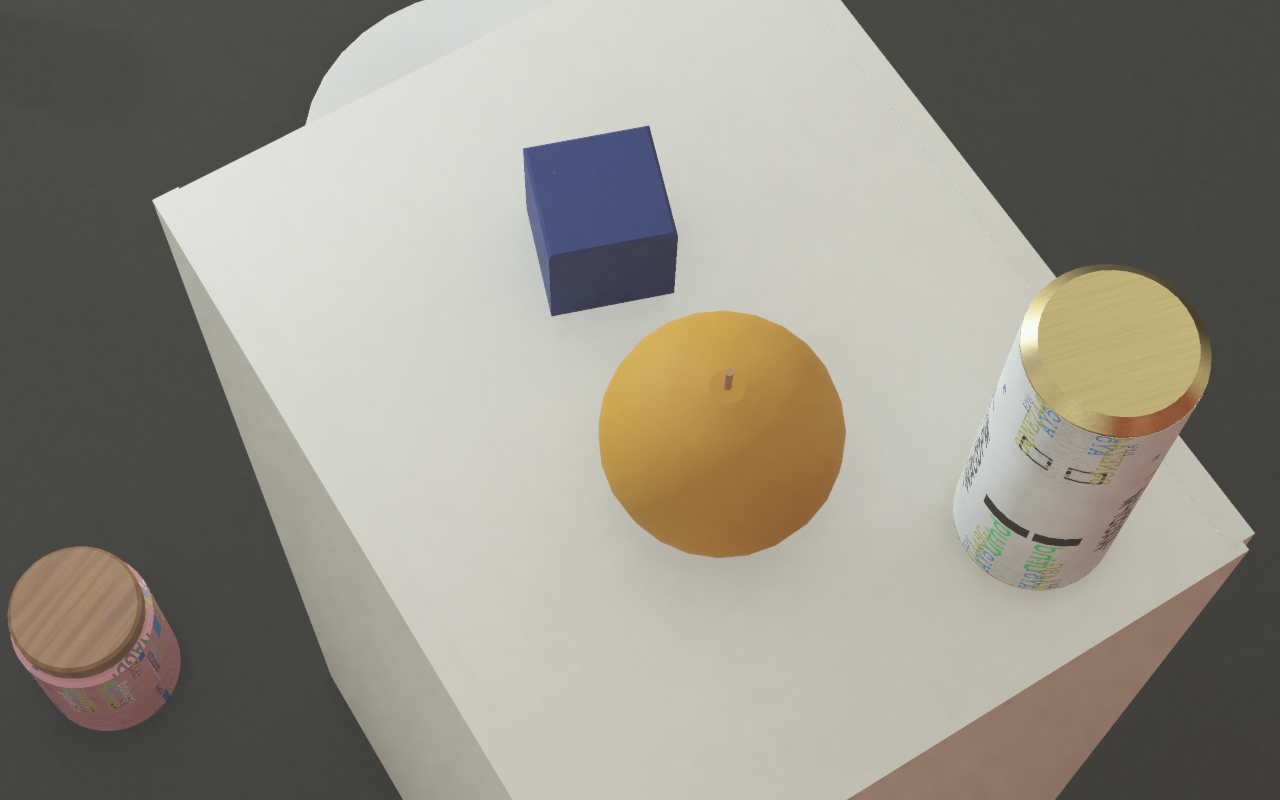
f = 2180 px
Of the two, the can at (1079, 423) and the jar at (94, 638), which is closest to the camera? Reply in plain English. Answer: The can is in front.
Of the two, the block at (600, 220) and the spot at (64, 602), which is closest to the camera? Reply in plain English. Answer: The block at (600, 220) is in front.
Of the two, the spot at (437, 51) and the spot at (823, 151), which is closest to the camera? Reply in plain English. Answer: The spot at (823, 151) is in front.
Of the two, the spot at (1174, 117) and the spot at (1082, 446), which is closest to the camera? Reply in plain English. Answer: The spot at (1082, 446) is in front.
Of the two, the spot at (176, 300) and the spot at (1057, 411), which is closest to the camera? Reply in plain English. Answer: The spot at (1057, 411) is in front.
